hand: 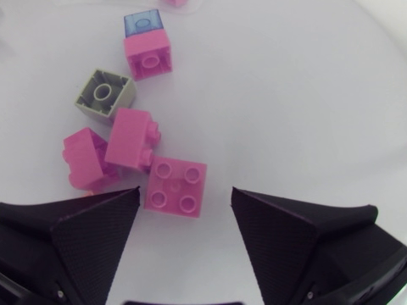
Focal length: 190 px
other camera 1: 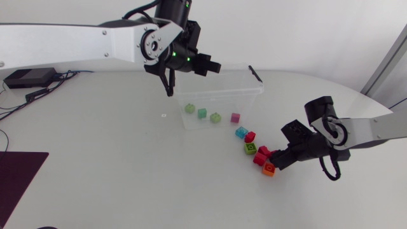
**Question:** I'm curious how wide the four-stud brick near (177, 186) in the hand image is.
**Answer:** 3.1 centimetres.

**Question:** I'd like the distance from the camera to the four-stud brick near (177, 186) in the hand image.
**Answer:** 10.5 centimetres.

